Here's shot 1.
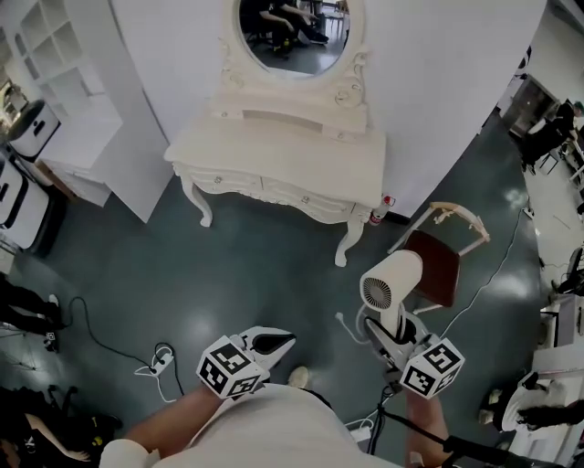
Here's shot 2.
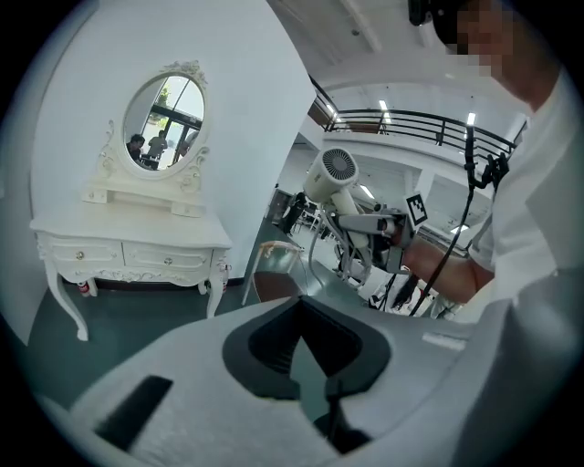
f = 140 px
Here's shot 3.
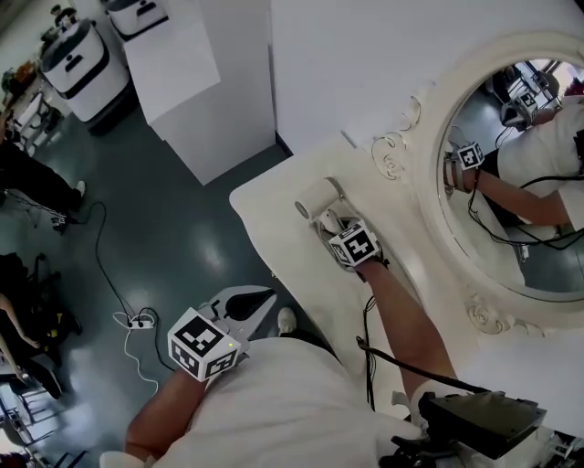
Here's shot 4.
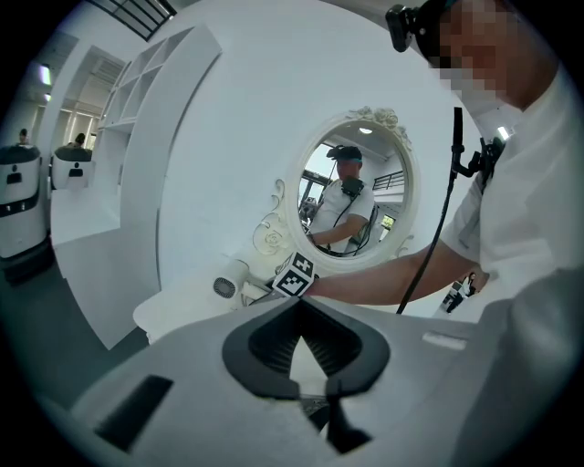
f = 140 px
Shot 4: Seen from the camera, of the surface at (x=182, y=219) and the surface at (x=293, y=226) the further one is the surface at (x=182, y=219).
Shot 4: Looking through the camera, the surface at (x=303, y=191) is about 53.2 centimeters away.
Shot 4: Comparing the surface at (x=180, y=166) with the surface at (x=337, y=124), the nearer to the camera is the surface at (x=337, y=124).
